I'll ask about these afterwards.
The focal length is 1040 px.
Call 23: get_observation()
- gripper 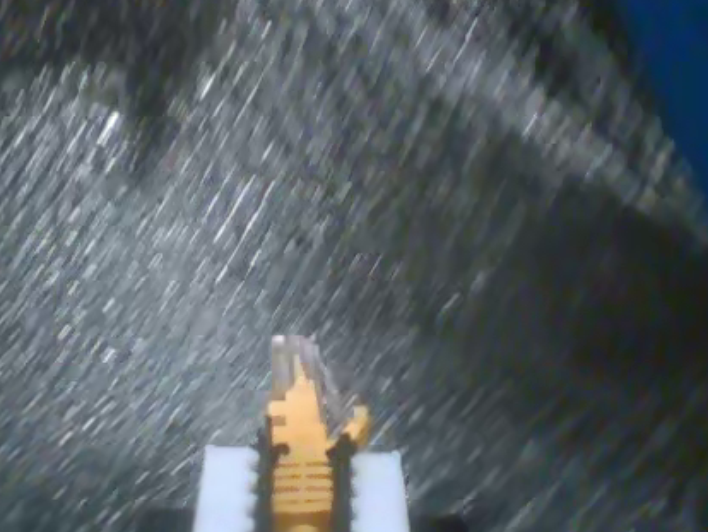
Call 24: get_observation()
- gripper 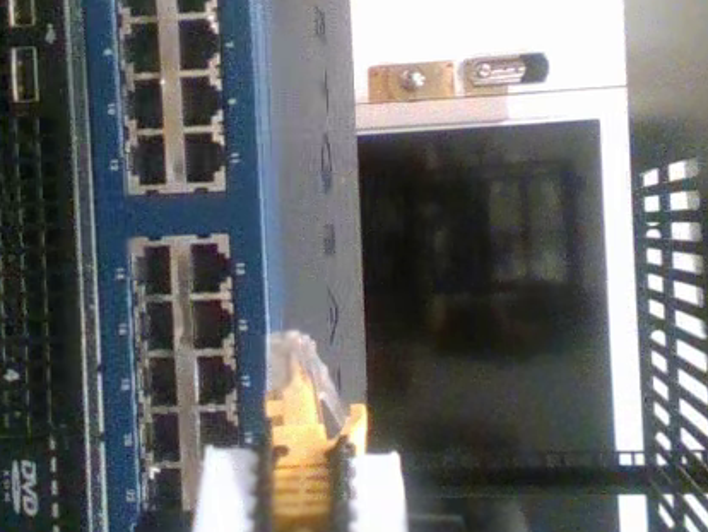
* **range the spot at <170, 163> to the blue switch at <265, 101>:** 0.029 metres
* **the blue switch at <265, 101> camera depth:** 0.262 metres
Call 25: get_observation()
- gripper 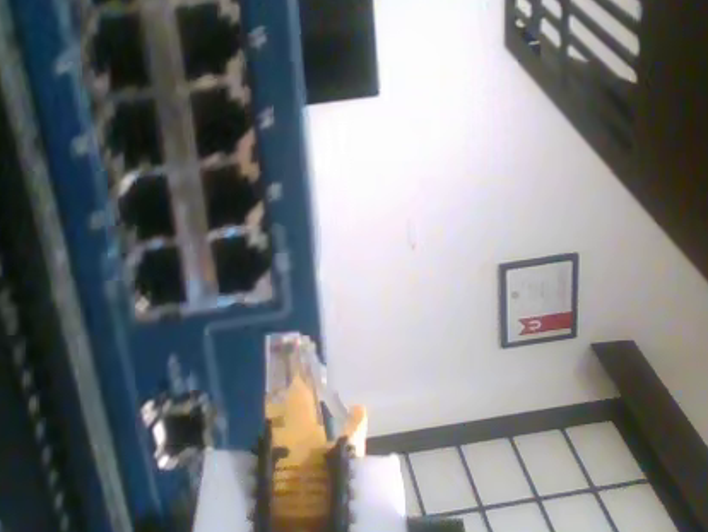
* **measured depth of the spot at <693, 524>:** 3.667 metres
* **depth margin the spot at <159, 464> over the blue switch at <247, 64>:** 0.036 metres
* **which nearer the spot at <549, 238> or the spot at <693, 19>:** The spot at <693, 19>
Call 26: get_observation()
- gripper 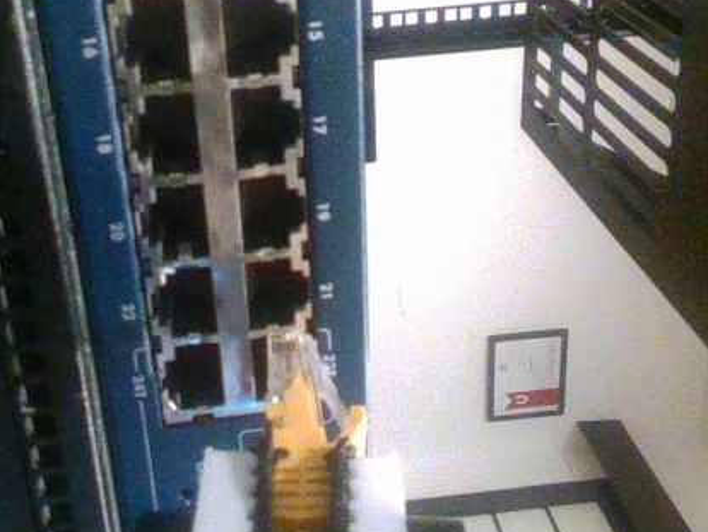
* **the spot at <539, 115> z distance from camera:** 0.573 metres
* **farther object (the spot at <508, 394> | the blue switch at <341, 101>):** The spot at <508, 394>
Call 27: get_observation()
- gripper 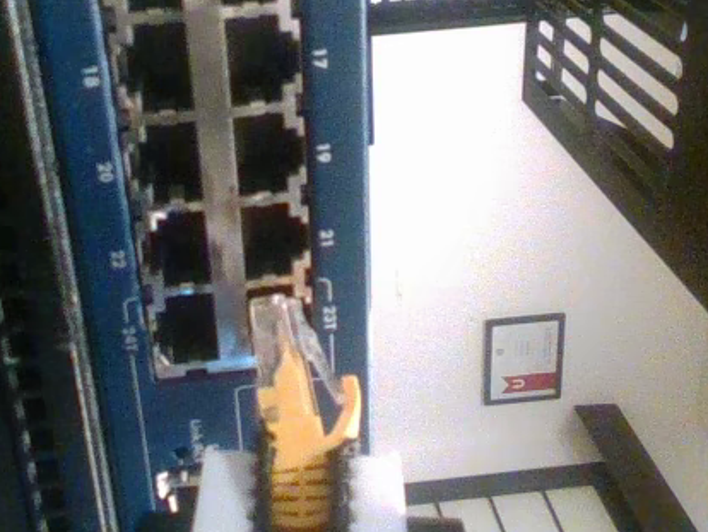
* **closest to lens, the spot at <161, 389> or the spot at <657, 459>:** The spot at <161, 389>
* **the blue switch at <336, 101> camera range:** 0.145 metres
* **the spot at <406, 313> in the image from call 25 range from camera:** 3.722 metres
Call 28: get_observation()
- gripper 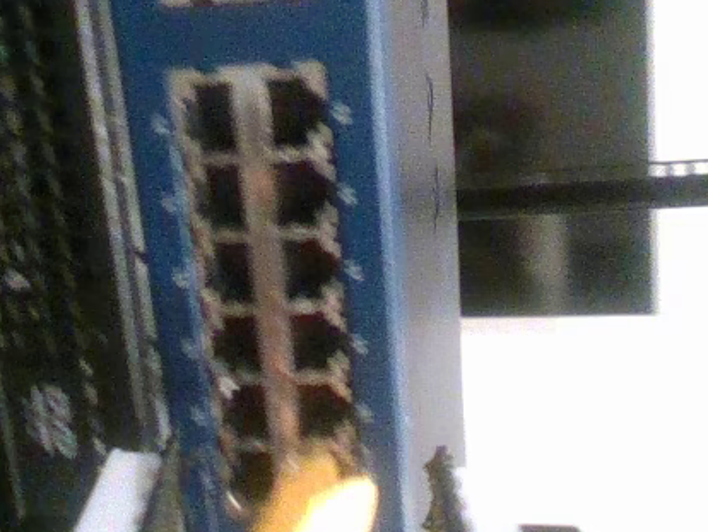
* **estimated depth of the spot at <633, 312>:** 2.782 metres
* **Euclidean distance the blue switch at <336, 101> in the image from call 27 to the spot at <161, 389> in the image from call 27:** 0.053 metres
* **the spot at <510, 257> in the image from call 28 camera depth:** 2.789 metres
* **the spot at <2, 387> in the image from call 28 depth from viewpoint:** 0.181 metres
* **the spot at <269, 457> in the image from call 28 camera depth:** 0.192 metres
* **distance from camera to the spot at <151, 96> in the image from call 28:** 0.171 metres
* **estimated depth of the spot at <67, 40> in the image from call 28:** 0.161 metres
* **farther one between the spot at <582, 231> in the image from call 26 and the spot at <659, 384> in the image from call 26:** The spot at <659, 384> in the image from call 26
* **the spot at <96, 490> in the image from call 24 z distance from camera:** 0.256 metres
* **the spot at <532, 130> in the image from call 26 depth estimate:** 0.584 metres
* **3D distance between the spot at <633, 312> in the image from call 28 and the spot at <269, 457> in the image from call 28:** 2.697 metres
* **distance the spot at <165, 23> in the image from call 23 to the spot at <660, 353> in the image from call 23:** 0.246 metres
